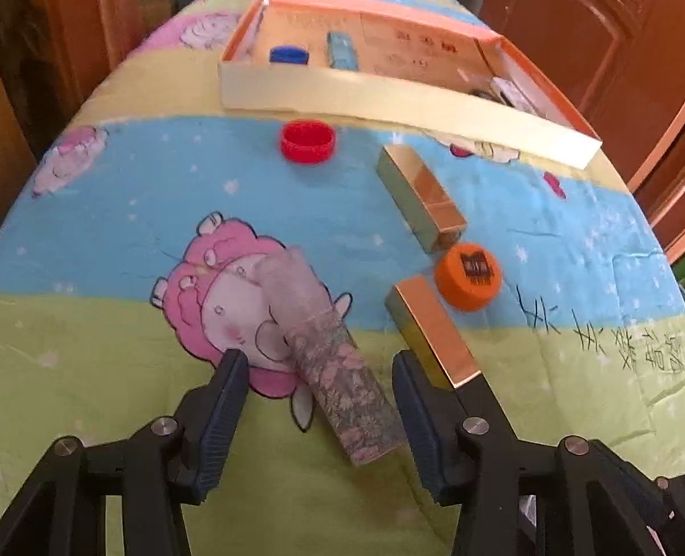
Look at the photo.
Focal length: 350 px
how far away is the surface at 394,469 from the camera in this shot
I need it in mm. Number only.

110

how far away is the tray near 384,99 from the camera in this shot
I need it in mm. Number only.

198

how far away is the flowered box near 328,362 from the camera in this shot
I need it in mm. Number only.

115

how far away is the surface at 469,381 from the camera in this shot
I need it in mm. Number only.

119

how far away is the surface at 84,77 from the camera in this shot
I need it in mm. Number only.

205

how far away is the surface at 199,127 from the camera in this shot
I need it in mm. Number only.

183

